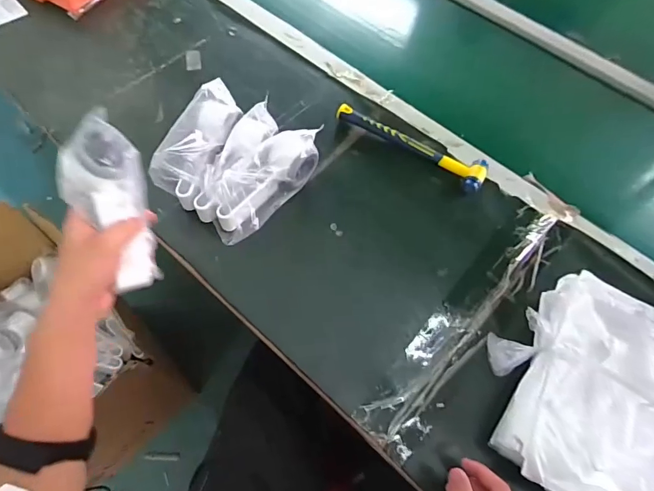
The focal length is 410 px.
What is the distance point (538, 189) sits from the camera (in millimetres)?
645

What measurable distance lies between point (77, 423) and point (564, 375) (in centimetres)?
49.9

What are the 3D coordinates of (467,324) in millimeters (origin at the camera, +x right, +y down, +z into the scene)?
(177, 101, 531)

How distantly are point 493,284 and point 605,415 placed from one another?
0.614ft

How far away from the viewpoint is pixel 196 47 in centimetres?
71.6

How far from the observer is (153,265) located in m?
0.429

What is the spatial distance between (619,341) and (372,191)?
35.3cm

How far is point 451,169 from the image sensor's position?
62.8 cm

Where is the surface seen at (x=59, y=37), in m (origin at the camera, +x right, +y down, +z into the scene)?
(-0.479, -0.369, 0.705)

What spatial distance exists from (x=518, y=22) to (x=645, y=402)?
27.54 inches

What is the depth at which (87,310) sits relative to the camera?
0.378 m

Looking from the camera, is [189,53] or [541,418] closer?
[541,418]

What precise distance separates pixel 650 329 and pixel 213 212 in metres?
0.533

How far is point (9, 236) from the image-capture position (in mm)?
837

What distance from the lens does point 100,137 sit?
400mm

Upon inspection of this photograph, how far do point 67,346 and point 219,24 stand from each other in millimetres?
629

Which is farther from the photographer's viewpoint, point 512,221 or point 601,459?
point 512,221

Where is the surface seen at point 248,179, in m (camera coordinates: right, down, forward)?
(-0.107, -0.088, 0.541)

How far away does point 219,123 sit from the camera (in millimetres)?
580

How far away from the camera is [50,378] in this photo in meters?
0.352

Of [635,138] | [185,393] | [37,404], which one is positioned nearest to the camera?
[37,404]

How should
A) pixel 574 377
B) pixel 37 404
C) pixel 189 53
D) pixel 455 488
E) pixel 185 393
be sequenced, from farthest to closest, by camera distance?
1. pixel 185 393
2. pixel 189 53
3. pixel 574 377
4. pixel 455 488
5. pixel 37 404

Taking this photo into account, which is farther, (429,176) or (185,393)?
(185,393)
